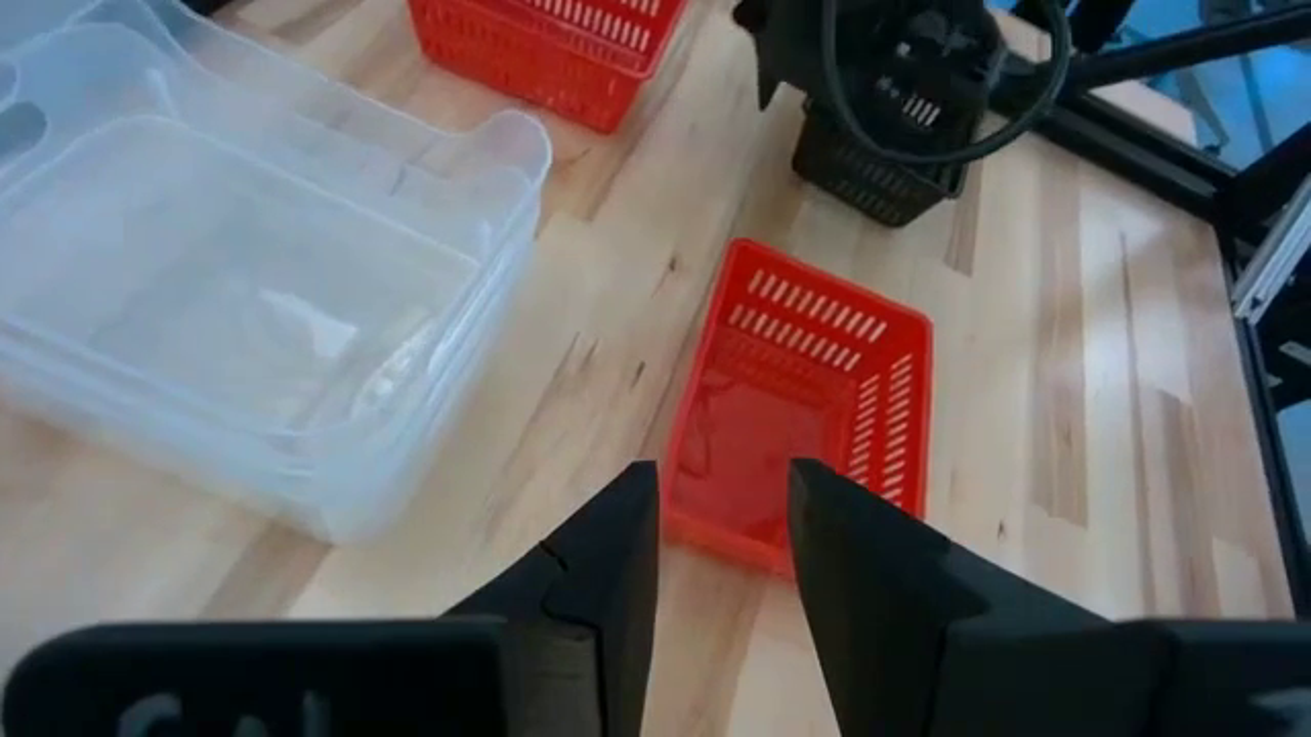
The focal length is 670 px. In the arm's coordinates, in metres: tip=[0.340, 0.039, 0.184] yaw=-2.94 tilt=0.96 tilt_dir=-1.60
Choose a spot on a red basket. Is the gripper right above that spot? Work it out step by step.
Red basket: at (812, 371)
Where the gripper would land: (545, 673)
Gap right in the picture ≈ 0.134 m
Gap up in the picture ≈ 0.161 m
Picture right, in the arm's axes = (cos(yaw), sin(yaw)) = (cos(-2.94), sin(-2.94)) = (-0.980, -0.200)
Picture up, in the arm's axes = (-sin(yaw), cos(yaw)) = (0.200, -0.980)
Move = gap right · picture right + gap up · picture up = 0.134 · (-0.980, -0.200) + 0.161 · (0.200, -0.980) = (-0.099, -0.185) m
Goal = tip + move = (0.340, 0.039) + (-0.099, -0.185) = (0.241, -0.146) m
Length of the move = √((-0.099)² + (-0.185)²) = 0.210 m
Lined up (within 0.02 m)? 0.210 ≥ 0.02, so no
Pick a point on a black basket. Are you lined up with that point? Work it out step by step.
Black basket: at (890, 191)
Where the gripper would land: (545, 673)
Gap right in the picture ≈ 0.190 m
Gap up in the picture ≈ 0.289 m
Picture right, in the arm's axes = (cos(yaw), sin(yaw)) = (cos(-2.94), sin(-2.94)) = (-0.980, -0.200)
Picture up, in the arm's axes = (-sin(yaw), cos(yaw)) = (0.200, -0.980)
Move = gap right · picture right + gap up · picture up = 0.190 · (-0.980, -0.200) + 0.289 · (0.200, -0.980) = (-0.128, -0.321) m
Goal = tip + move = (0.340, 0.039) + (-0.128, -0.321) = (0.212, -0.282) m
Length of the move = √((-0.128)² + (-0.321)²) = 0.346 m
Lined up (within 0.02 m)? 0.346 ≥ 0.02, so no
